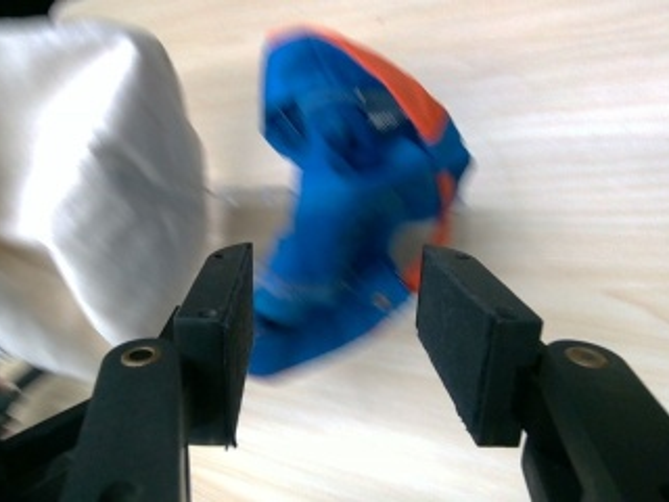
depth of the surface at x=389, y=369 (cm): 35
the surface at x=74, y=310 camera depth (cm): 23
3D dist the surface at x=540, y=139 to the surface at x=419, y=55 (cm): 12
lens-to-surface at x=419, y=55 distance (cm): 37
